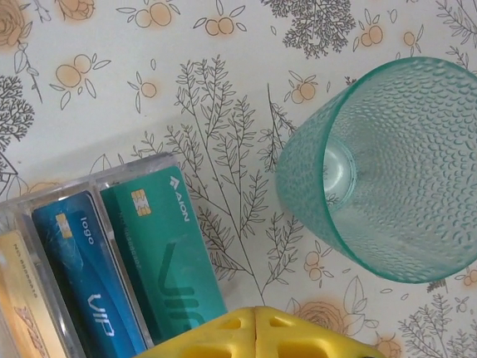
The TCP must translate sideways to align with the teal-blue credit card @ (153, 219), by 4.2 centimeters to the left.
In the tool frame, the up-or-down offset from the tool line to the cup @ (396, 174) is 1.1 centimeters up.
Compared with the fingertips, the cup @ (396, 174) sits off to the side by 7.7 centimeters to the right.
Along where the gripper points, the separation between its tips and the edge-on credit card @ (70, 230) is 5.2 centimeters.
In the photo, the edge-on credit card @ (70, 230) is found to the left of the gripper.
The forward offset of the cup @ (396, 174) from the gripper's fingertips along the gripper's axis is 9.1 centimeters.
